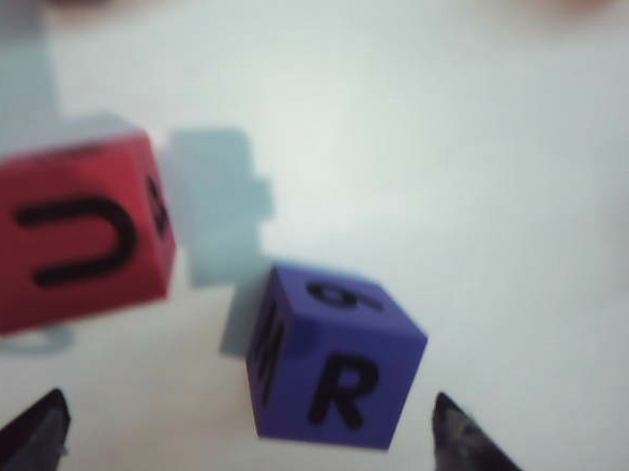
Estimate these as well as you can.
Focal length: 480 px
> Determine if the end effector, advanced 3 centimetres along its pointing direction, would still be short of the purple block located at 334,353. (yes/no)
Yes.
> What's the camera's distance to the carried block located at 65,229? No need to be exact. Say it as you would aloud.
Fourteen centimetres.
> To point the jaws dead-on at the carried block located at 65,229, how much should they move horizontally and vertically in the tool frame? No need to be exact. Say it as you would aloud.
Left: six centimetres, up: one centimetre.
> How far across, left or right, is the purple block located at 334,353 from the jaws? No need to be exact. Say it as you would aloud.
Right: two centimetres.
